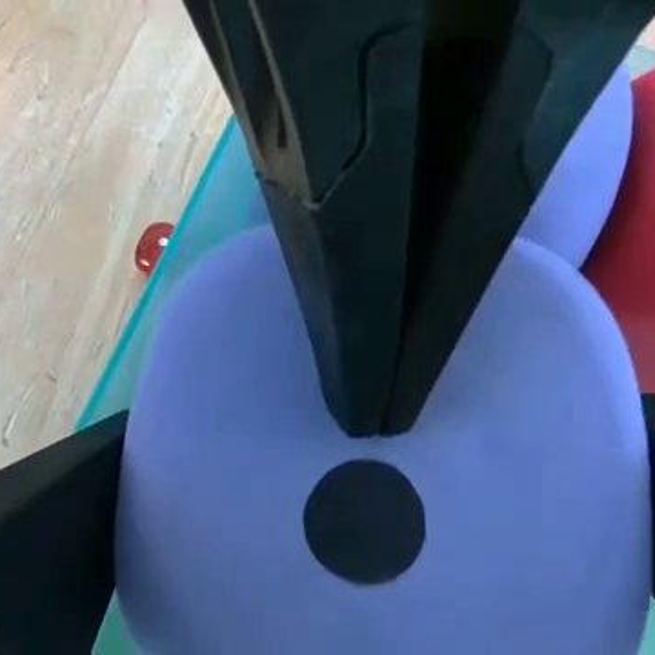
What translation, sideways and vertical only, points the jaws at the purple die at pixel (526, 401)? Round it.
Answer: 2 cm right, then 2 cm up.
